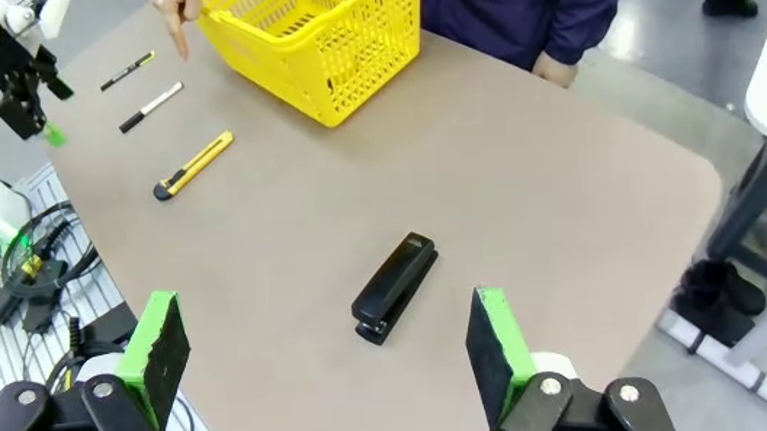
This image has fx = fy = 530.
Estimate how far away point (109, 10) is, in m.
3.35
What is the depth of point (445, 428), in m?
0.43
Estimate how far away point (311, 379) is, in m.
0.50
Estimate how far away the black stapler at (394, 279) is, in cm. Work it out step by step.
True size ≈ 12.0 cm
Endpoints: (360, 334), (423, 236)
Size in pixels = √((423 − 360)² + (334 − 236)²) = 117 px
Distance = focal length × true size / size in pixels = 530 × 12.0 / 117 = 54.4 cm
